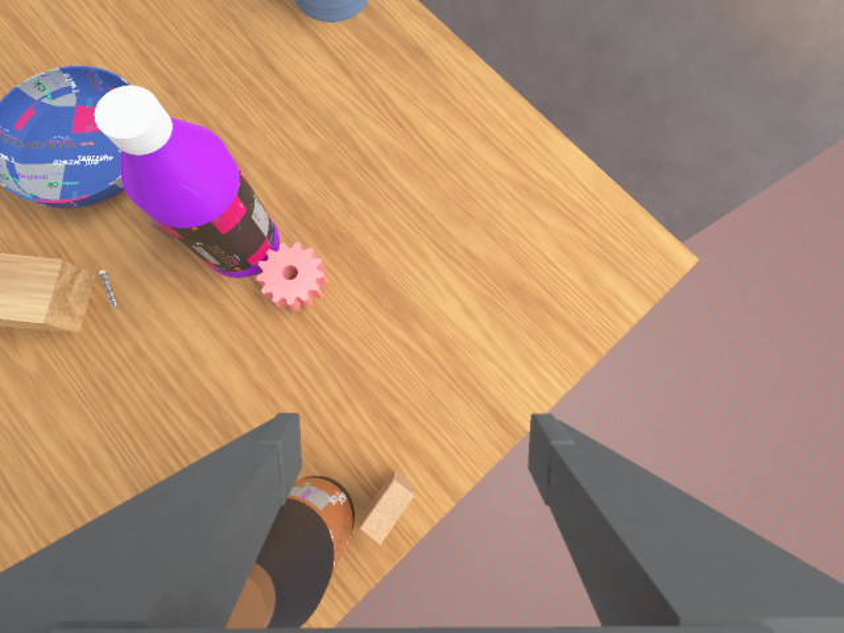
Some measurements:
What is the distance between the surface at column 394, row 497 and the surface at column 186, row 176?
Roughly 21.8 cm.
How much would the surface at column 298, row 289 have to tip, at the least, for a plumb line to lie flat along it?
Roughly 90 deg.
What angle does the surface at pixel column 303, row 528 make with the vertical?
Roughly 26 deg.
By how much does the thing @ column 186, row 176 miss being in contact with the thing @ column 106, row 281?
Roughly 7.4 cm.
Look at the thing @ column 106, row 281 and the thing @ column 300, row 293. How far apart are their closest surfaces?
Roughly 11.4 cm.
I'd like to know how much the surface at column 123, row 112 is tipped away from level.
Roughly 0 deg.
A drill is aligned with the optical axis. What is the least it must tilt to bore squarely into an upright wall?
Roughly 76 deg.
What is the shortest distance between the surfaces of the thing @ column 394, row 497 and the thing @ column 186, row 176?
Roughly 19.1 cm.
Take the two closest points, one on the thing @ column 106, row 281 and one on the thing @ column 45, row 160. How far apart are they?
Roughly 5.3 cm.
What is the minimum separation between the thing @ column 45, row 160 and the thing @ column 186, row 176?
Roughly 6.3 cm.
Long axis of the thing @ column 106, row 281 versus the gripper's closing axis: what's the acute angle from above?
Roughly 64 deg.
